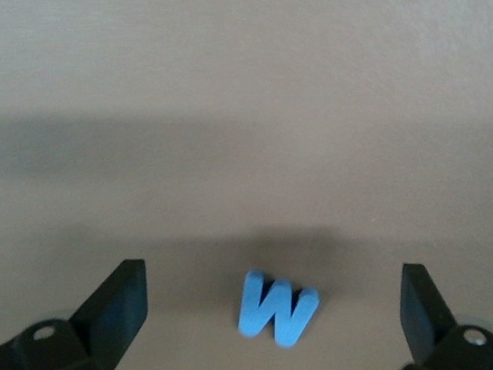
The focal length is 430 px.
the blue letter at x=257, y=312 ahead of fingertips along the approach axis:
0.042 meters
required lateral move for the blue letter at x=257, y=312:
Left
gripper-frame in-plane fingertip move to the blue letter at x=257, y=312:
0.011 meters left / 0.035 meters down
